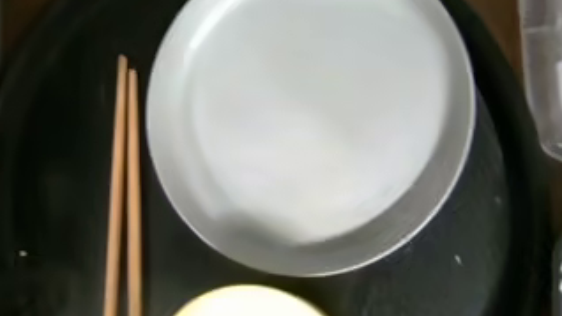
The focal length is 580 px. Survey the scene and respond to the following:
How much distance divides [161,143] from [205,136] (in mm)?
28

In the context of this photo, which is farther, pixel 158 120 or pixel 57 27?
pixel 57 27

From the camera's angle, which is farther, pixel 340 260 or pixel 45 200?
pixel 45 200

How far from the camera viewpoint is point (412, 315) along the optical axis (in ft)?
1.050

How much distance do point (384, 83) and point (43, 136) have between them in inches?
9.29

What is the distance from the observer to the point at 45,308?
390 millimetres

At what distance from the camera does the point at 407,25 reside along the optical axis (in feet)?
1.067

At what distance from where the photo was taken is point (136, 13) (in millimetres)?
375

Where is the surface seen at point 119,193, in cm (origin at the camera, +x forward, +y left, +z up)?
(37.1, 10.7, -2.3)

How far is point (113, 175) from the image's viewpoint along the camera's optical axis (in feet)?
1.219

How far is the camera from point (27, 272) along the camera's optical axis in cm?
39.4

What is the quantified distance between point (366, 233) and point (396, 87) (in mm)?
84

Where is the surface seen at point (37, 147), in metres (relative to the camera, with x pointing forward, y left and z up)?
(0.394, 0.173, 0.008)

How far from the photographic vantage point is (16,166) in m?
0.398

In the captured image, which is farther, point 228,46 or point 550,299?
point 228,46

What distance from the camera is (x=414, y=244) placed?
1.054 ft

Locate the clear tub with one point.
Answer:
[559, 59]

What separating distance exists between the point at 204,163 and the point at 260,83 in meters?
0.060
